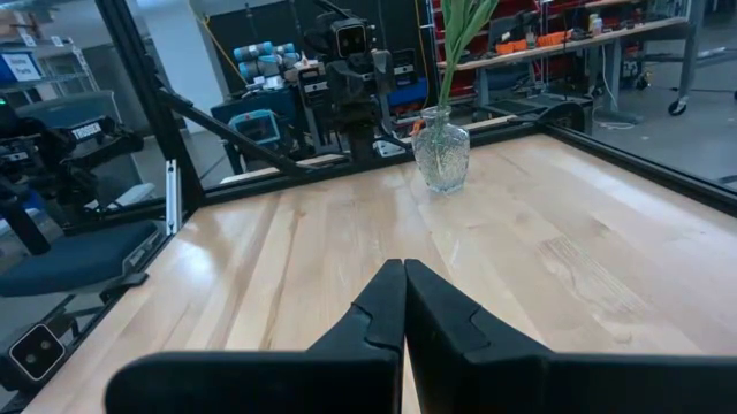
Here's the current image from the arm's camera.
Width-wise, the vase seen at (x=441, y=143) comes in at 8.4 centimetres.
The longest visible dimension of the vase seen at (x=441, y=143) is 13.0 centimetres.
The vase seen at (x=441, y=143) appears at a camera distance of 55.5 centimetres.
